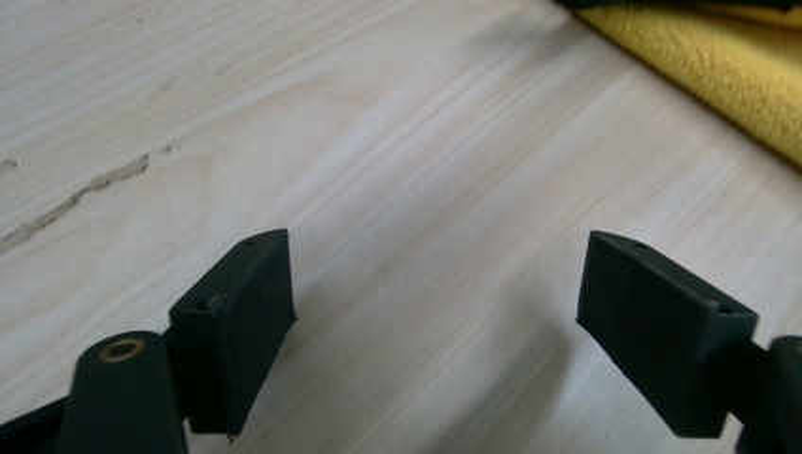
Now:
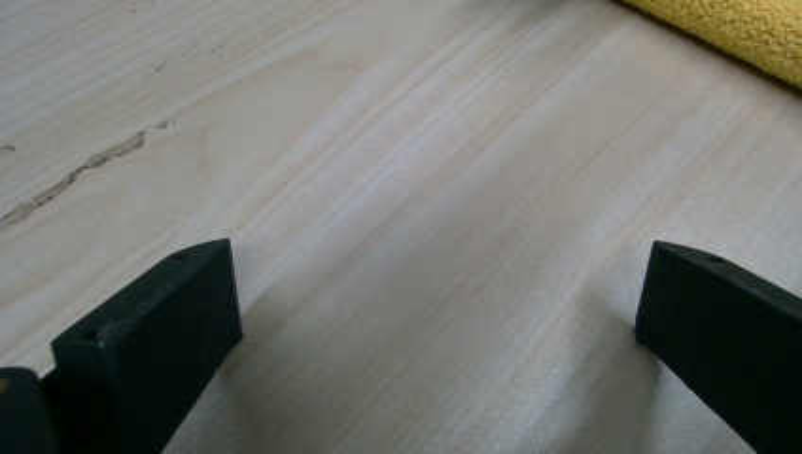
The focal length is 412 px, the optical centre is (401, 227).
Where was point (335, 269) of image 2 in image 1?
[333, 312]
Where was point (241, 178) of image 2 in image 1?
[244, 212]
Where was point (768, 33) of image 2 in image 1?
[762, 102]
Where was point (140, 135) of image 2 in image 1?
[144, 158]
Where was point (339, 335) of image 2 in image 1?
[334, 379]
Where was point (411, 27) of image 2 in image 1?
[419, 61]
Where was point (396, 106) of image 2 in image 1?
[400, 146]
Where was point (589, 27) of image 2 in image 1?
[593, 74]
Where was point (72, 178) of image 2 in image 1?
[75, 200]
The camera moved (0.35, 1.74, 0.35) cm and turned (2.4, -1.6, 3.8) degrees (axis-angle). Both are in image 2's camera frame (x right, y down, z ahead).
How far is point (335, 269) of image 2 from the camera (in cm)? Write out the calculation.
Same point in image 1: (333, 312)
Lens distortion: small
Corrected for the turn = (333, 312) rotated by (-2.4, 1.6, -3.8) degrees = (351, 334)
Disparity in y = 334 - 269 = 65 px
Pixels from centre = 334 - 227 = 107 px
Depth = (focal length * move down - pixels from centre * move ahead) / disparity = (412 * 1.74 - 107 * 0.35) / 65 = (716.88 - 37.45) / 65 = 679.43 / 65 = 10.5 cm
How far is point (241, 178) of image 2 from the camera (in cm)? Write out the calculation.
Same point in image 1: (244, 212)
Lens distortion: small
Corrected for the turn = (244, 212) rotated by (-2.4, 1.6, -3.8) degrees = (257, 239)
Disparity in y = 239 - 178 = 61 px
Pixels from centre = 239 - 227 = 12 px
Depth = (focal length * move down - pixels from centre * move ahead) / disparity = (412 * 1.74 - 12 * 0.35) / 61 = (716.88 - 4.2) / 61 = 712.68 / 61 = 11.7 cm
